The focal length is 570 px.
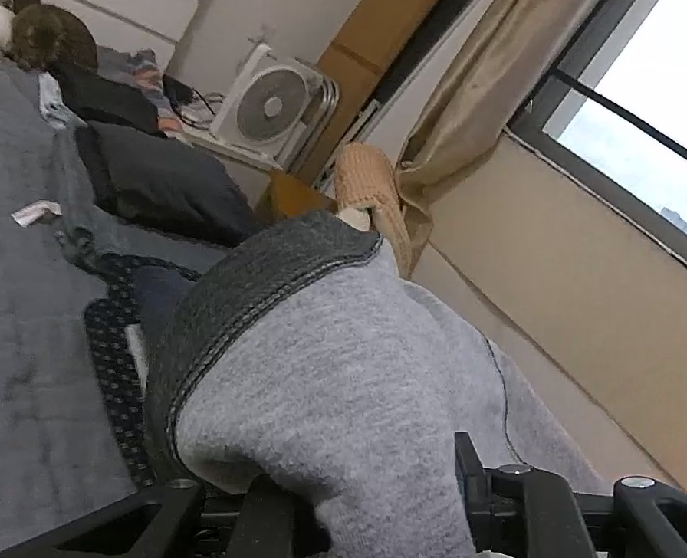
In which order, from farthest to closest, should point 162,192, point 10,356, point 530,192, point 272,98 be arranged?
point 272,98 > point 530,192 > point 162,192 > point 10,356

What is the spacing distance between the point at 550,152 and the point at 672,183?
0.35 meters

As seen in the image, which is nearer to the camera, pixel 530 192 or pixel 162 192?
pixel 162 192

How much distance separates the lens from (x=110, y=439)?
462mm

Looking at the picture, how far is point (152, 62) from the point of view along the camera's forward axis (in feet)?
5.03

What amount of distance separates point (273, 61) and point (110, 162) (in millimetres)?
1045

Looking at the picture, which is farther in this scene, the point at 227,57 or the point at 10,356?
the point at 227,57

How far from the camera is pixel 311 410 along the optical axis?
0.307 feet

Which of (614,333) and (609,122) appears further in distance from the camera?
(609,122)

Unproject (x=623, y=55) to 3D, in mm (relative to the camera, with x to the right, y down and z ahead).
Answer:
(774, -647, 1406)

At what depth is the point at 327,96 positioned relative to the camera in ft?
5.74

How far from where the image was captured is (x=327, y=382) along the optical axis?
0.10 metres

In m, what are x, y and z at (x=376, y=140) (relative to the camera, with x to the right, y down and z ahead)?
(0.100, -0.437, 1.783)

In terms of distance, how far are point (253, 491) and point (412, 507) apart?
0.087 feet

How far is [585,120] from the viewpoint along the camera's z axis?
57.14 inches

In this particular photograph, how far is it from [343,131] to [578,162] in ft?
2.43

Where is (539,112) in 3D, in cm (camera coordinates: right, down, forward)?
(54.4, -47.9, 151.8)

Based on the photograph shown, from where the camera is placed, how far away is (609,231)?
4.090 feet

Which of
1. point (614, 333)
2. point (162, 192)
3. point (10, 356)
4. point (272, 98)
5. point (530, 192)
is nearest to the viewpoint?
point (10, 356)

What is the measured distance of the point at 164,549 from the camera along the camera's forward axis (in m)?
0.07

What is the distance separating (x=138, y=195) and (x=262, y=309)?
0.62m

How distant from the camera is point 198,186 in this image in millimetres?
746

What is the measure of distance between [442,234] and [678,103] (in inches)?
29.29
